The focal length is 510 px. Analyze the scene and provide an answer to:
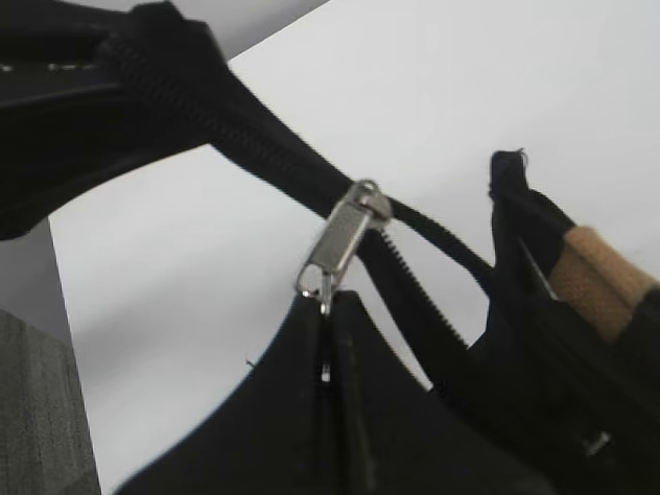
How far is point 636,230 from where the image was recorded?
30.2cm

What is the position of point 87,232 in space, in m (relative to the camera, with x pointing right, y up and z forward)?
(-0.219, 0.014, 0.466)

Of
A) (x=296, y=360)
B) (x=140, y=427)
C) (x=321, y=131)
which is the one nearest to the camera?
(x=296, y=360)

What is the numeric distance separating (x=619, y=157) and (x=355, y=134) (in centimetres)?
19.2

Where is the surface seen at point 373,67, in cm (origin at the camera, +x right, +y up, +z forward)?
(3.9, 16.2, 45.7)

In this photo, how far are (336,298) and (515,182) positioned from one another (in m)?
0.071

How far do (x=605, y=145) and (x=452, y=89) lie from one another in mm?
125

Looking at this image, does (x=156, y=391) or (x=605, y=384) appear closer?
(x=605, y=384)

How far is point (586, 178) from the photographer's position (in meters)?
0.331

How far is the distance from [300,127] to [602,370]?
35.8 cm

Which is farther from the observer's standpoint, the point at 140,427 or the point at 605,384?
the point at 140,427

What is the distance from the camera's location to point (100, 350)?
0.392m

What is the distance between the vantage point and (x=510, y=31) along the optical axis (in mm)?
424

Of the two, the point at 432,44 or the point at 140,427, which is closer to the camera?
the point at 140,427

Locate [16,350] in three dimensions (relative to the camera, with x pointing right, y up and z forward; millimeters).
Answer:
(-718, -235, 1197)

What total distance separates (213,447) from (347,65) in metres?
0.449

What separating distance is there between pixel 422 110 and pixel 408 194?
8.4 centimetres

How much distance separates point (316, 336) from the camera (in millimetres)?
97

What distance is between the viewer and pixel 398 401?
7.7 centimetres

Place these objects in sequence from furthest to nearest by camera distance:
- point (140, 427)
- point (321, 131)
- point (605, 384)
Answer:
point (321, 131) > point (140, 427) > point (605, 384)

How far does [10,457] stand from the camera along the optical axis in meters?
1.068

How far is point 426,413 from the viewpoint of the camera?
0.073m

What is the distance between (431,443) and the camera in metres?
0.065
